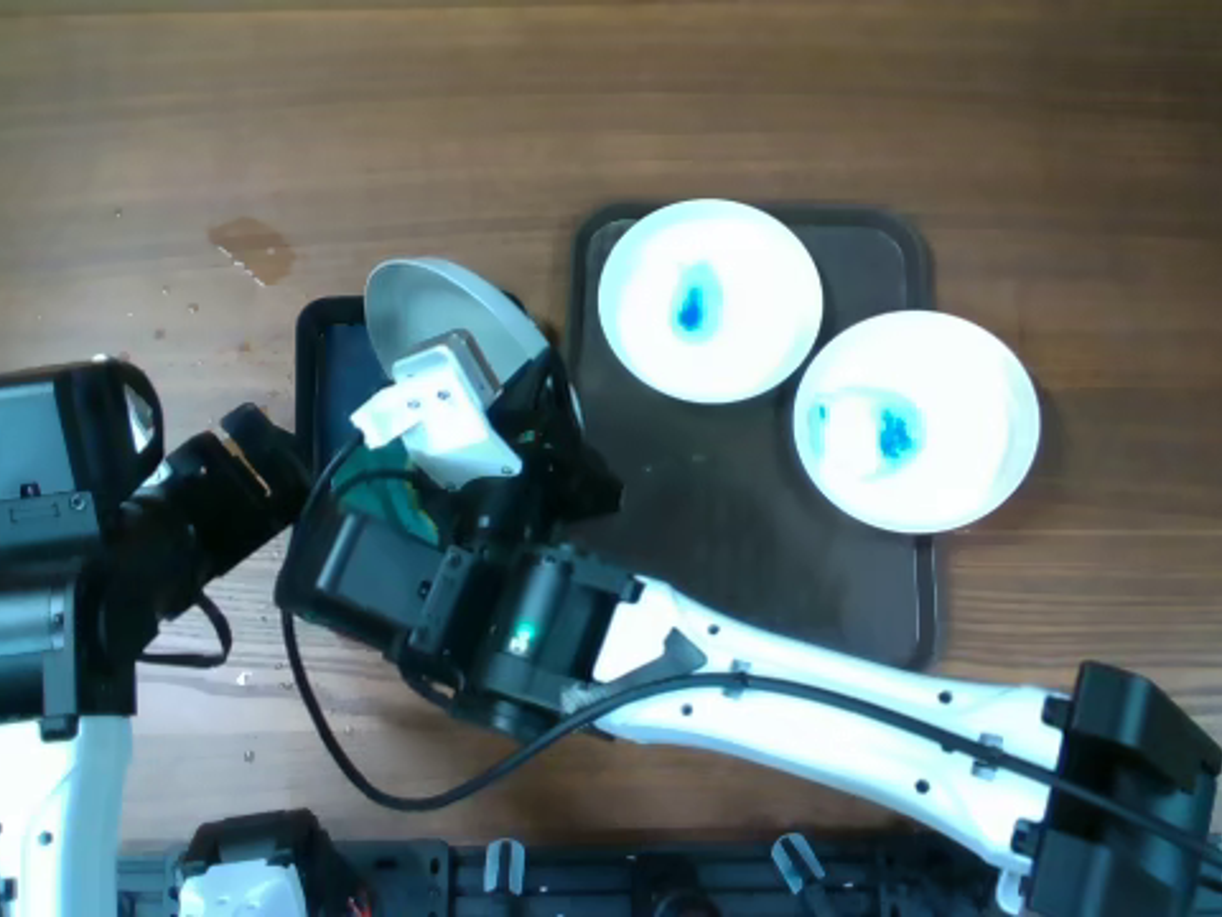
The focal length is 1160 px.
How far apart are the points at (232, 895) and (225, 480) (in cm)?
23.6
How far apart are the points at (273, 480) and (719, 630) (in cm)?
27.8
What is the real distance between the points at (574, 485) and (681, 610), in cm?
14.5
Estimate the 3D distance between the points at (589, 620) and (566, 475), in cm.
12.9
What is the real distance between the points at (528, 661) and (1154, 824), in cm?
25.5
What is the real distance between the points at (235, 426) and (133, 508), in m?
0.087
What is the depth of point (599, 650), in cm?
48.1
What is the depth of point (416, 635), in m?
0.522
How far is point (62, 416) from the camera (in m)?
0.481
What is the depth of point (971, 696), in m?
0.435
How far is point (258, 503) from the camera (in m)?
0.606
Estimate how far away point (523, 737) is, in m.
0.493
